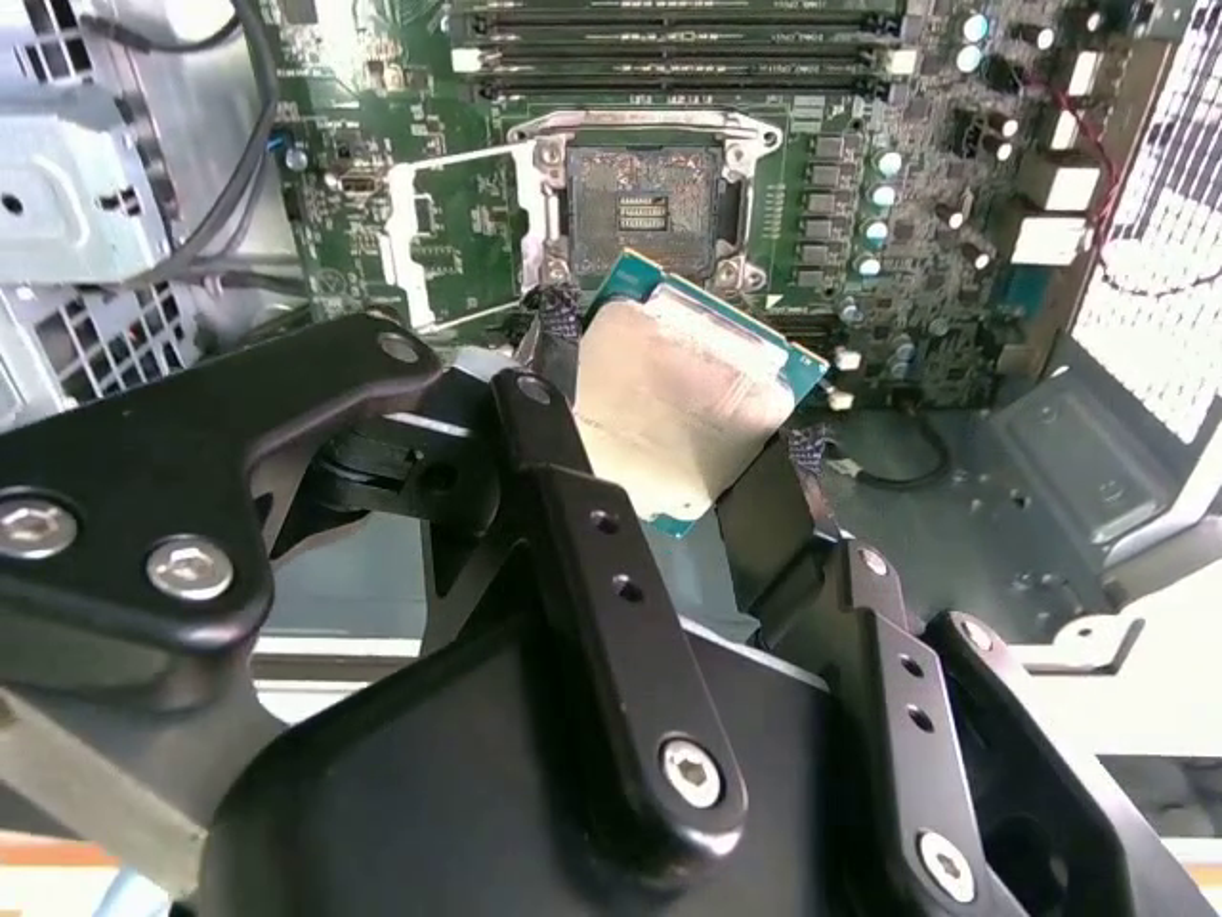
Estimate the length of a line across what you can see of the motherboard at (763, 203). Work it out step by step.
Actual span ≈ 30.3 cm
Edge pixels: (287, 203), (1096, 203)
Span in the image = 1096 - 287 = 809 px
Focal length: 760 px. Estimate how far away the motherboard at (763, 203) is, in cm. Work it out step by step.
Distance from the camera = focal length · actual span / span in the image = 760 · 30.3 / 809 = 28.5 cm
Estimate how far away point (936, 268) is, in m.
0.31
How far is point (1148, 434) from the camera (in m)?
0.24
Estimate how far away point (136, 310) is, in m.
0.31
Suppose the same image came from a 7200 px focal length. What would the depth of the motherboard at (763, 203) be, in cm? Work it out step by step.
Distance from the camera = focal length · actual span / span in the image = 7200 · 30.3 / 809 = 269.7 cm
